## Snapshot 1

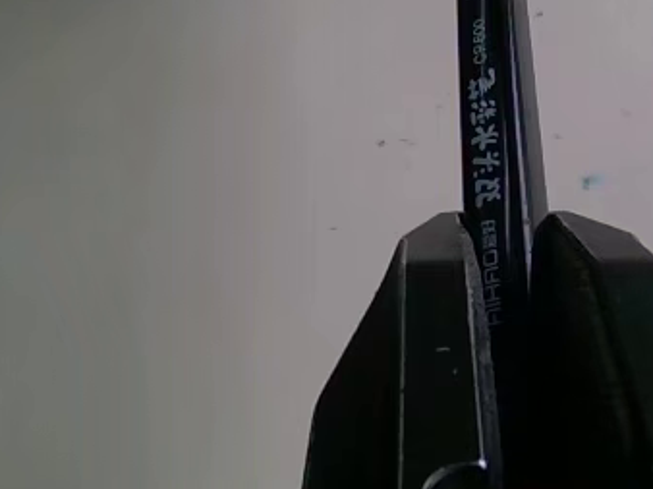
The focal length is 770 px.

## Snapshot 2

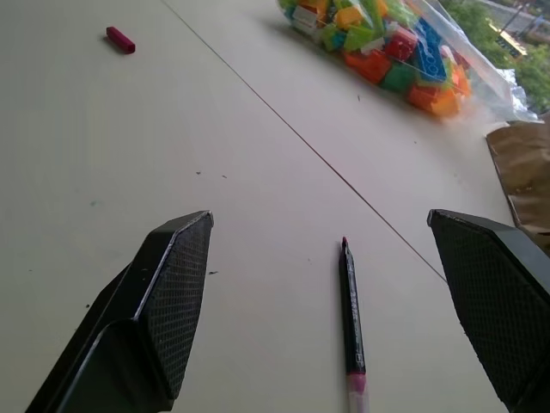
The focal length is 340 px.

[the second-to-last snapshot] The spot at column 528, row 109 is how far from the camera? Looking through the camera, the spot at column 528, row 109 is about 9.7 cm away.
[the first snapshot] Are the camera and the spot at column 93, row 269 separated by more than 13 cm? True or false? True.
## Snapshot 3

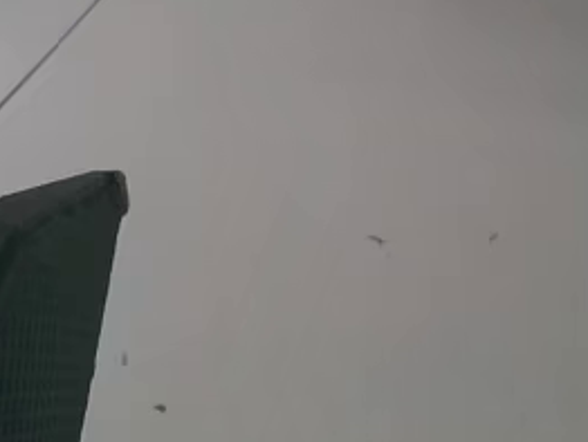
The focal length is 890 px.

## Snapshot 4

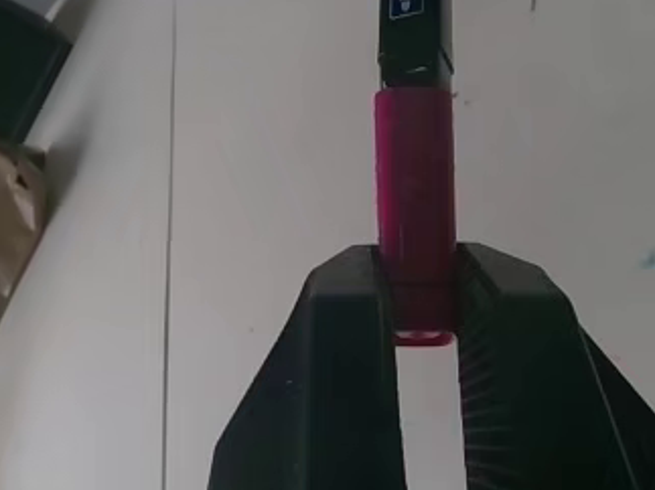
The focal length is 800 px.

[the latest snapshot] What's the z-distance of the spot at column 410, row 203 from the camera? From where the picture was taken, the spot at column 410, row 203 is about 10.0 cm away.
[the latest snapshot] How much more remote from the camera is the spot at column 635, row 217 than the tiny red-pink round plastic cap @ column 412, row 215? The camera's distance to the spot at column 635, row 217 is greater than its distance to the tiny red-pink round plastic cap @ column 412, row 215 by 7.1 cm.
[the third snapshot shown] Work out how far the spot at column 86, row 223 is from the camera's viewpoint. By my estimate, the spot at column 86, row 223 is 9.0 cm from the camera.
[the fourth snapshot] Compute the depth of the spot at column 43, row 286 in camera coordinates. The spot at column 43, row 286 lies at roughly 44.2 cm from the camera.
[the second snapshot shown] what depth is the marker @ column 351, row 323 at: Looking through the camera, the marker @ column 351, row 323 is about 22.9 cm away.
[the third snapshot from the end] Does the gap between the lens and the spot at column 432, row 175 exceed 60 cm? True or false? False.
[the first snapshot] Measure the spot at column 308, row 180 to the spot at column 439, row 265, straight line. In the real scene, the spot at column 308, row 180 and the spot at column 439, row 265 are separated by 12.4 cm, point to point.
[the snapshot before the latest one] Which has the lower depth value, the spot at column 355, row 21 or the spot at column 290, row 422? Of the spot at column 290, row 422 and the spot at column 355, row 21, the one nearer the lens is the spot at column 290, row 422.
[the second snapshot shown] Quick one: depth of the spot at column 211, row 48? The depth of the spot at column 211, row 48 is 39.1 cm.
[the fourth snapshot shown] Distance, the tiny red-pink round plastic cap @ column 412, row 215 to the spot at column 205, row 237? The real-world distance between the tiny red-pink round plastic cap @ column 412, row 215 and the spot at column 205, row 237 is approximately 22.4 cm.
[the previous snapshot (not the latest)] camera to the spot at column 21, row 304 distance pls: Relative to the camera, the spot at column 21, row 304 sits at a depth of 7.6 cm.
